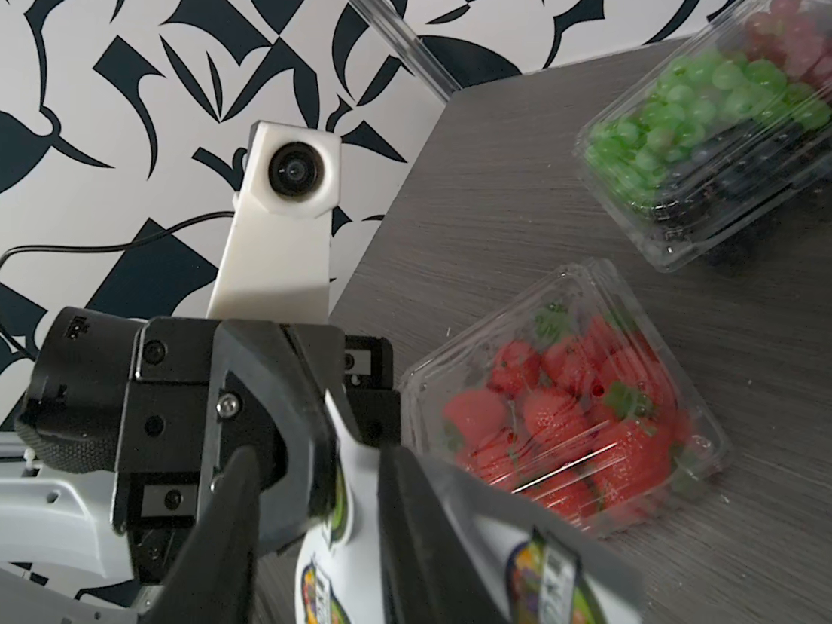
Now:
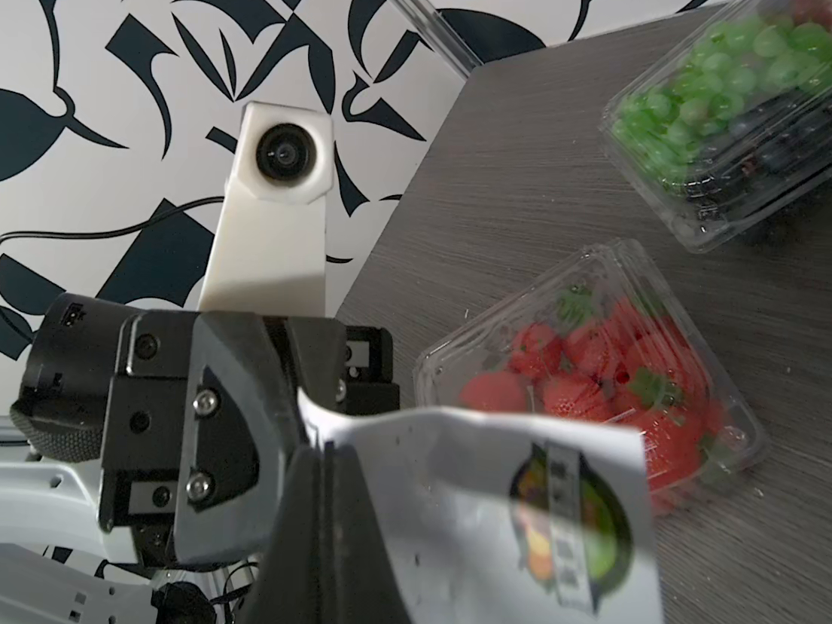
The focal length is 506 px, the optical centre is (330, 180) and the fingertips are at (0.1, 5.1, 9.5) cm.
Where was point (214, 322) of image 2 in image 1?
[234, 328]
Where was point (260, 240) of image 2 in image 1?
[270, 251]
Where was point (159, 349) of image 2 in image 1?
[166, 354]
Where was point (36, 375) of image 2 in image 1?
[41, 387]
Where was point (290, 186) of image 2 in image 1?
[299, 201]
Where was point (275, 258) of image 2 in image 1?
[283, 269]
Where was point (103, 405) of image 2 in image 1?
[115, 412]
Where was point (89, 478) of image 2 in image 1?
[88, 491]
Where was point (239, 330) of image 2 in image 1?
[259, 335]
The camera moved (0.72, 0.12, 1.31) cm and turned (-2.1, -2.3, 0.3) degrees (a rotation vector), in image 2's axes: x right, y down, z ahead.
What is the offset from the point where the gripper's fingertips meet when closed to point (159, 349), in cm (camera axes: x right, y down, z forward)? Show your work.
Same point in image 1: (166, 354)
Lens distortion: small
Corrected for the turn = (166, 354) rotated by (2.1, 2.3, -0.3) degrees = (191, 332)
Parallax in x = 191 − 159 = 32 px
Pixels from centre = 191 − 330 = -139 px
Depth = (focal length × move right − pixels from centre × move ahead) ÷ parallax = (506 × 0.72 − (-139) × 1.31) ÷ 32 = (364.32 − (-182.09)) ÷ 32 = 546.41 ÷ 32 = 17.1 cm
Right of the camera ≈ -5.8 cm
Down from the camera ≈ 5.3 cm
Offset = (right, down, depth) − fingertips = (-5.8, 5.3, 17.1) − (0.1, 5.1, 9.5) = (-5.9, 0.2, 7.6) cm
Would closing now pinch that exact spot? no
